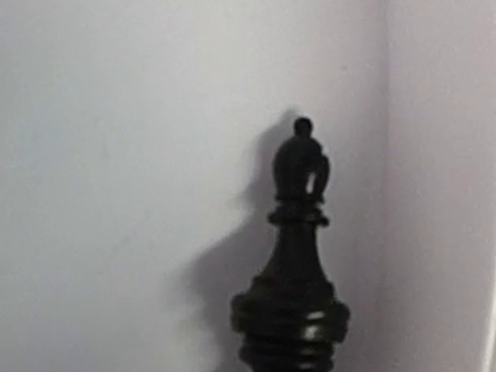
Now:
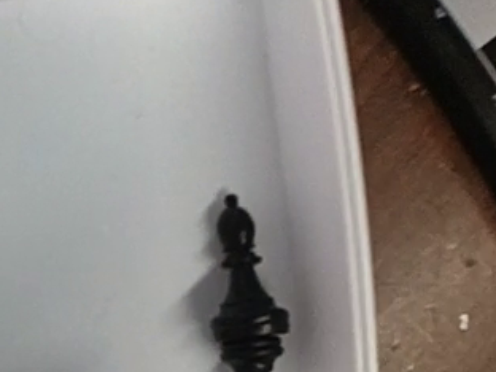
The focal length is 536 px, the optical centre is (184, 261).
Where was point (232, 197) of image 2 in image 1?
[305, 123]
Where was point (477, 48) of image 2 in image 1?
out of view
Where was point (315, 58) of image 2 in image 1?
out of view
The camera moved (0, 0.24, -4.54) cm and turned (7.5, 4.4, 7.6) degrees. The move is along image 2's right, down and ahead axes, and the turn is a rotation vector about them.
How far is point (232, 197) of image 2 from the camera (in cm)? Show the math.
Match in image 1: (305, 123)
Lens distortion: too large to triangulate
Depth: about 13.8 cm
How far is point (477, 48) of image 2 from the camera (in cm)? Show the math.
Match in image 1: out of view, so can't triangulate
Depth: about 13.8 cm
